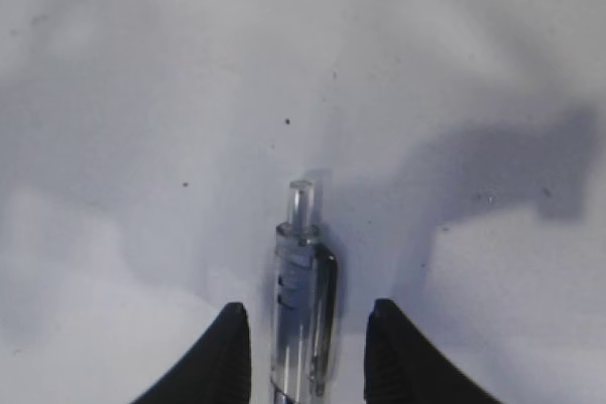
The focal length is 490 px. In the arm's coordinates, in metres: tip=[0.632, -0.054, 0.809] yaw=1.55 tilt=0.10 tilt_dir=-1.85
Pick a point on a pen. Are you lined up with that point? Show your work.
Pen: at (305, 265)
Going straight down, the gripper lands at: (303, 313)
Offset right in the picture ≈ 0.000 m
Offset up in the picture ≈ 0.012 m
Picture right, in the arm's axes = (cos(yaw), sin(yaw)) = (cos(1.55), sin(1.55)) = (0.021, 1.000)
Picture up, in the arm's axes = (-sin(yaw), cos(yaw)) = (-1.000, 0.021)
Move = offset right · picture right + offset up · picture up = 0.000 · (0.021, 1.000) + 0.012 · (-1.000, 0.021) = (-0.012, 0.000) m
Goal = tip + move = (0.632, -0.054) + (-0.012, 0.000) = (0.620, -0.054) m
Distance to move = √((-0.012)² + 0.000²) = 0.012 m
Lined up (within 0.02 m)? 0.012 < 0.02, so yes
